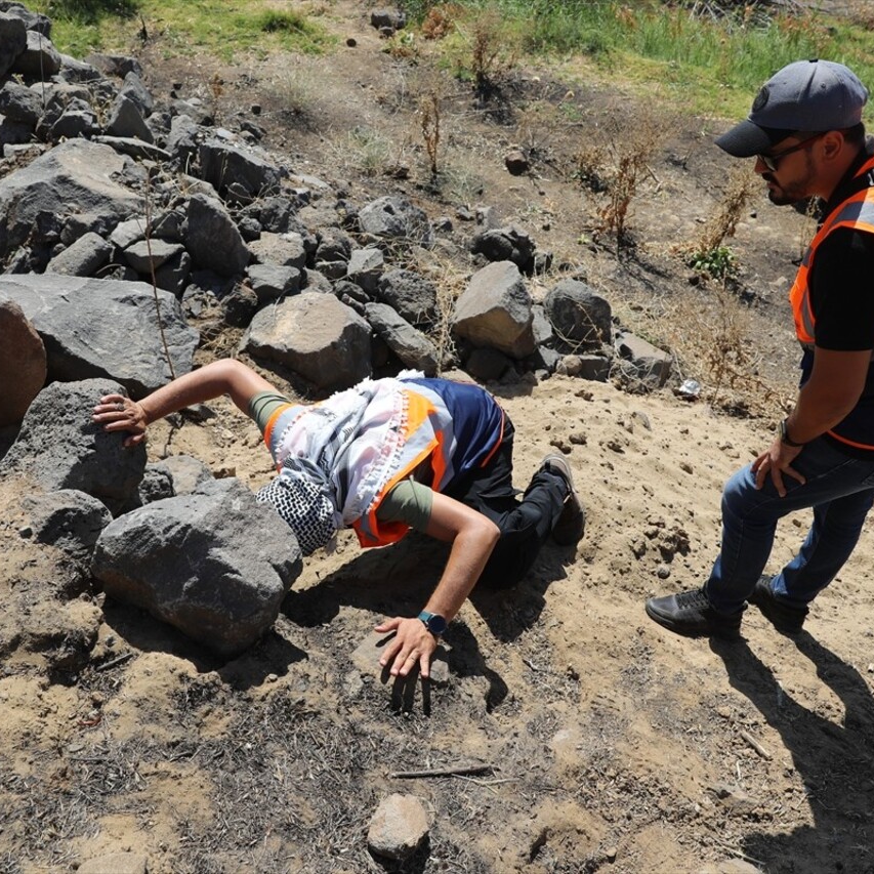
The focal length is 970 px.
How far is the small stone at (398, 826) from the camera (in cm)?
251.4
